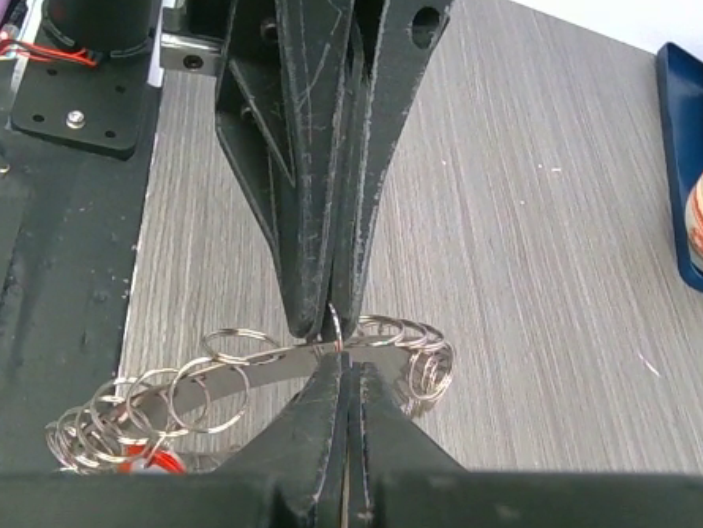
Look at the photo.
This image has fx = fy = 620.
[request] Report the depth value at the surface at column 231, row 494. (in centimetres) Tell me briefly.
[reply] That's 3.4 centimetres.
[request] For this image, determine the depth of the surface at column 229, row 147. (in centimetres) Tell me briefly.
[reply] The camera is 19.2 centimetres from the surface at column 229, row 147.
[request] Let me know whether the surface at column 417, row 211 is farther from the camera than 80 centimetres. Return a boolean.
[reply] false
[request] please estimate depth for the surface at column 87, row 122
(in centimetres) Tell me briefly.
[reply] The camera is 37.9 centimetres from the surface at column 87, row 122.
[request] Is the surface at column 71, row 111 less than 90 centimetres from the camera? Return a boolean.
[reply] true
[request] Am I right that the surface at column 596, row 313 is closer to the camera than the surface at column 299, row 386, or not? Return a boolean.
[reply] false
